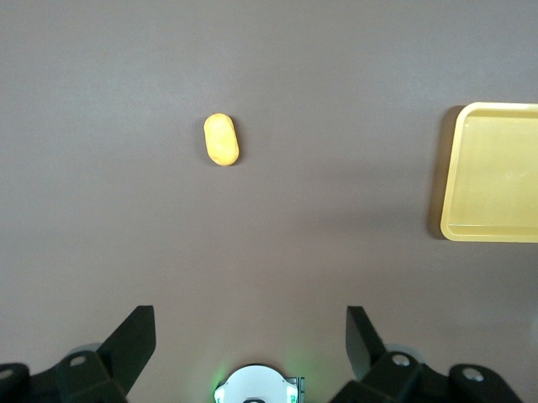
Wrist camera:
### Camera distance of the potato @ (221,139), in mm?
Looks like 534 mm.

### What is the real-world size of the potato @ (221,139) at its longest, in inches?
Probably 3.5 in.

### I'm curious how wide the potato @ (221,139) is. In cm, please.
Roughly 5.2 cm.

